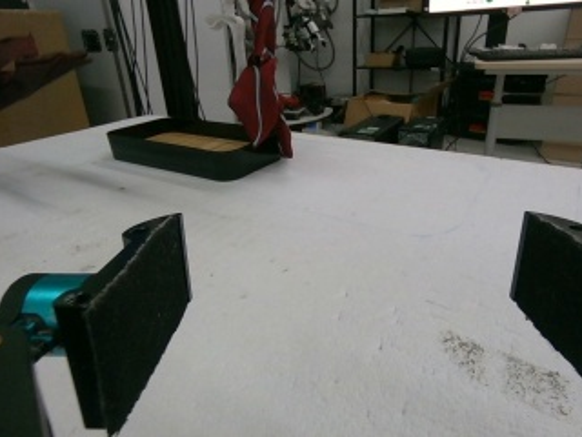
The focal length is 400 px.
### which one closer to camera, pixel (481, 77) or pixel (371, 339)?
Pixel (371, 339) is closest.

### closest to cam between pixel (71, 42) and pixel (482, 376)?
pixel (482, 376)

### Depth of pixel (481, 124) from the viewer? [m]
2.66 m from the camera.

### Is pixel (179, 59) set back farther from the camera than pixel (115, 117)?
No

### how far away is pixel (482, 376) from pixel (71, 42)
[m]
2.61 m or so.

